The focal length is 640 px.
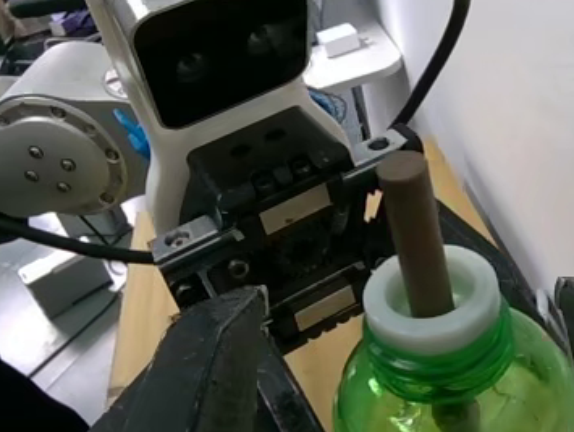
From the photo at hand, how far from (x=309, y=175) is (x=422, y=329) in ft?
0.257

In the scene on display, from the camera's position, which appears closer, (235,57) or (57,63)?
(235,57)

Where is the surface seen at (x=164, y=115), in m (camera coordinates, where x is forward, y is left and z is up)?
(0.162, 0.030, 0.025)

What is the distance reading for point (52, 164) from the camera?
0.257m

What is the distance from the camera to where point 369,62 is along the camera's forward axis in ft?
2.680

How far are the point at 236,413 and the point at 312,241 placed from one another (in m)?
0.100

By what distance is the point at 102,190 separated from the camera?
26.6 centimetres

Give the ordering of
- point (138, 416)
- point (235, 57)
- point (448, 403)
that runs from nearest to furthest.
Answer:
point (138, 416) → point (448, 403) → point (235, 57)

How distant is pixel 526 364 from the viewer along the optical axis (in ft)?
0.336

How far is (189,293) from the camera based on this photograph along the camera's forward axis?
0.565 feet

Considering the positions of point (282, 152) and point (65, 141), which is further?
point (65, 141)

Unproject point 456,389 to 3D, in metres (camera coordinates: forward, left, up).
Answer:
(0.099, -0.028, -0.028)

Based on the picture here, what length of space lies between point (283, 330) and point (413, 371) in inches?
3.56

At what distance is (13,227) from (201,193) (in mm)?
105

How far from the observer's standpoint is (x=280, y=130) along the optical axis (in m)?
0.179

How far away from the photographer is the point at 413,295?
3.82 inches

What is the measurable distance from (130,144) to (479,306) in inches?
7.26

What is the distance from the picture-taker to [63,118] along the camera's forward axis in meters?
0.249

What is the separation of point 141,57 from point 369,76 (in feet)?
2.249

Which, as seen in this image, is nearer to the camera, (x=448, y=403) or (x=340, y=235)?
(x=448, y=403)

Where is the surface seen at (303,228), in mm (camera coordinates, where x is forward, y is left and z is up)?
(175, -5, -4)

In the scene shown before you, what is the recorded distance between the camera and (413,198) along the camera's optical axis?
8.6cm

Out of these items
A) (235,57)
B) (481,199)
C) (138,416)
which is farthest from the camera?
(481,199)
